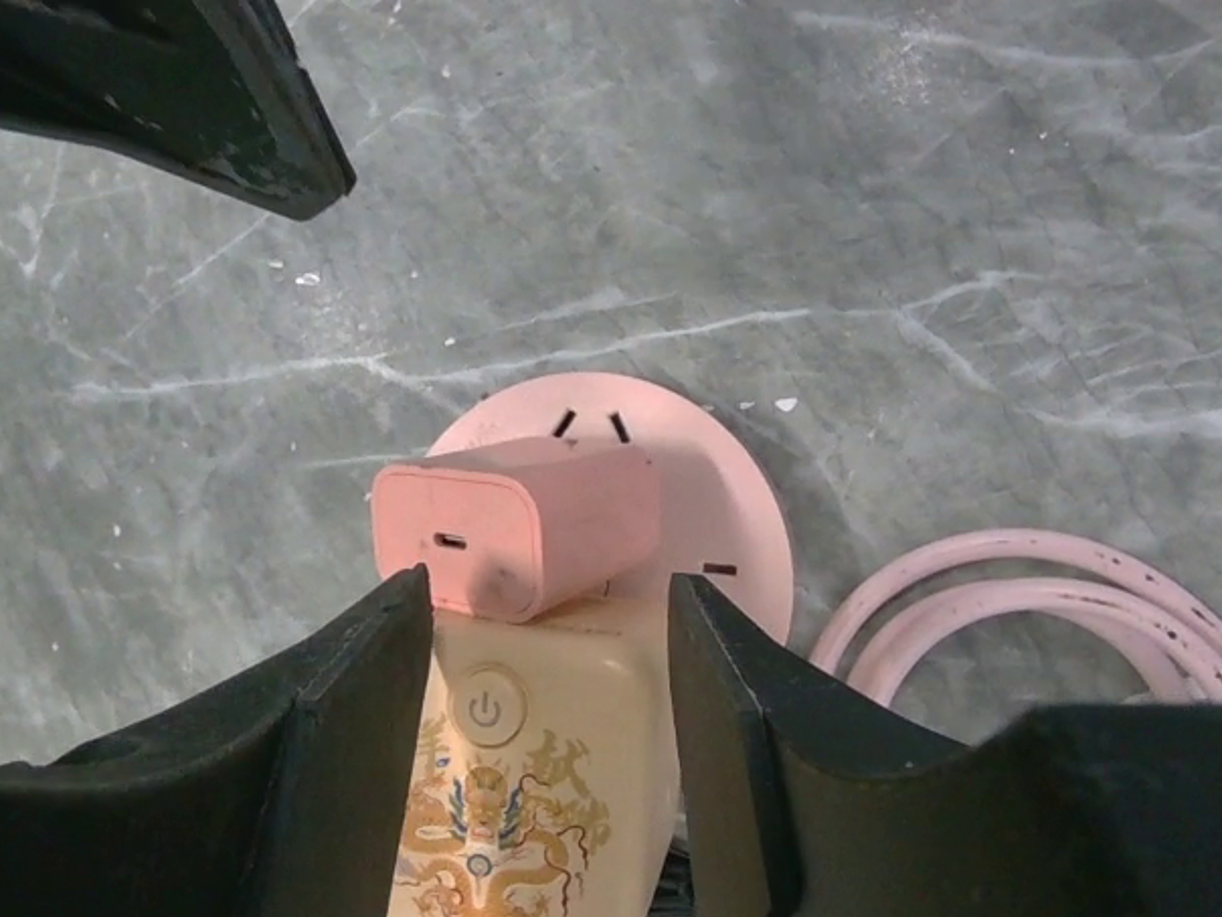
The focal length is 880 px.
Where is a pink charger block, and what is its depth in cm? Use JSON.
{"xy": [522, 515], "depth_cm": 15.1}
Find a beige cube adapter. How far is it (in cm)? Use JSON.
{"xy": [547, 774], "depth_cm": 15.0}
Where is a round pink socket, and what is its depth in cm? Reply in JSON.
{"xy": [727, 535], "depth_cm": 20.3}
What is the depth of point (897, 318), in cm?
22.2
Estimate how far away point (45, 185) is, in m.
0.288
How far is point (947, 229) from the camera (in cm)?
22.0
